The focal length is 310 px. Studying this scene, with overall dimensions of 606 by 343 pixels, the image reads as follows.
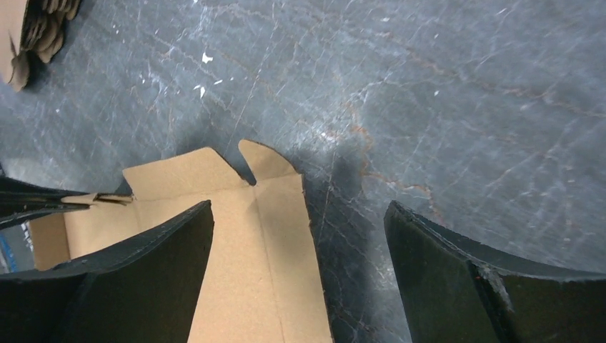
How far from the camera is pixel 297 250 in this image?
0.645 feet

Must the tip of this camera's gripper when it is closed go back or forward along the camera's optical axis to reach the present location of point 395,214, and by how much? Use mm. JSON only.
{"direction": "back", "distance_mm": 18}

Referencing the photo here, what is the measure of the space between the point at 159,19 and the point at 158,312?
9.77 inches

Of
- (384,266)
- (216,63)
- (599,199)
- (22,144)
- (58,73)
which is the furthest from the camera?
(22,144)

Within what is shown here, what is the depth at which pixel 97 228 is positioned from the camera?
0.301 metres

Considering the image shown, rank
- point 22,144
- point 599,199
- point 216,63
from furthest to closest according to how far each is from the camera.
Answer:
point 22,144 → point 216,63 → point 599,199

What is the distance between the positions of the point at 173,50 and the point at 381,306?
0.799 feet

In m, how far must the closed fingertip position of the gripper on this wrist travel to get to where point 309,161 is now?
0.054

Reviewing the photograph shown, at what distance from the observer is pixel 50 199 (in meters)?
0.257

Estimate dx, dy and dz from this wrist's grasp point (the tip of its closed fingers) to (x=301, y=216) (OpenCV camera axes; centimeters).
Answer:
(0.2, 1.0, 4.3)

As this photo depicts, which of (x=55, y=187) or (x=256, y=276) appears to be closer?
(x=256, y=276)

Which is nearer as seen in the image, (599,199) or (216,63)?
(599,199)

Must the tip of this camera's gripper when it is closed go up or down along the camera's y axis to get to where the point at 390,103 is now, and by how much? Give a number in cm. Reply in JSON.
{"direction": "up", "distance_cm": 5.5}

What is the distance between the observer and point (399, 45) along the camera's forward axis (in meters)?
0.168

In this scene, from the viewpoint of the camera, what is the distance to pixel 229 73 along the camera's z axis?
22.4cm

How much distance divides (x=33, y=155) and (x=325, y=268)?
0.394 meters

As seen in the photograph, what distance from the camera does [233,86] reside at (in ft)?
0.731

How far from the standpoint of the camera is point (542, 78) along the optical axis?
13.9cm

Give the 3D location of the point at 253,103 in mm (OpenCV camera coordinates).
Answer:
(-33, -48, 215)

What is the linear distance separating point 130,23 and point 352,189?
249 mm

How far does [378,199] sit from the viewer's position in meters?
0.178

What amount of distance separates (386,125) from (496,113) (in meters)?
0.053

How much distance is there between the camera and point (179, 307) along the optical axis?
108 mm

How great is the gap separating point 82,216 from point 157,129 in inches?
5.36

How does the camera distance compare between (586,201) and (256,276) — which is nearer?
(586,201)

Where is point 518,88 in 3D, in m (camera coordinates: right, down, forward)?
(0.102, -0.040, 0.144)

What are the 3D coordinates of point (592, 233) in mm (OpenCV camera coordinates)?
(128, 27, 134)
